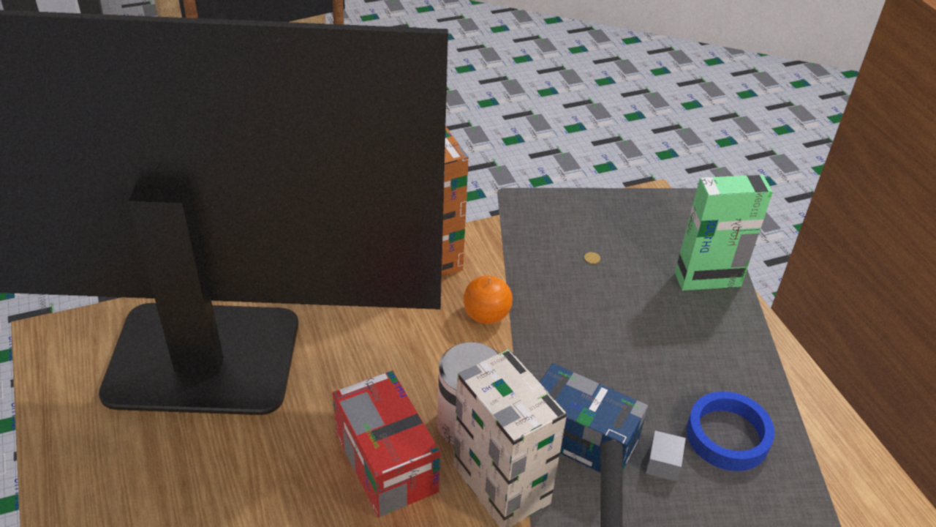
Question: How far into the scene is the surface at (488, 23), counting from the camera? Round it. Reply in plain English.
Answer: About 365 centimeters from the camera.

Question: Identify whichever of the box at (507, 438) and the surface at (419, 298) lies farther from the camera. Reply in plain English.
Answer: The surface at (419, 298) sits farther back.

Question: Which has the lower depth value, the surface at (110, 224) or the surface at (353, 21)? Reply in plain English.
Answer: The surface at (110, 224) is closest.

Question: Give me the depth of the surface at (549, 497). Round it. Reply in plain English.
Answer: I'd say 104 centimeters.

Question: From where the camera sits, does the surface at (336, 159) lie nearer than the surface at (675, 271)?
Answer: yes

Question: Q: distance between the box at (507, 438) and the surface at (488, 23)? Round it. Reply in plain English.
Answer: Close to 294 centimeters.

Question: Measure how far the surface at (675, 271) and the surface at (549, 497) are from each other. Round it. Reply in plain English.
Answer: Looks like 43 centimeters.

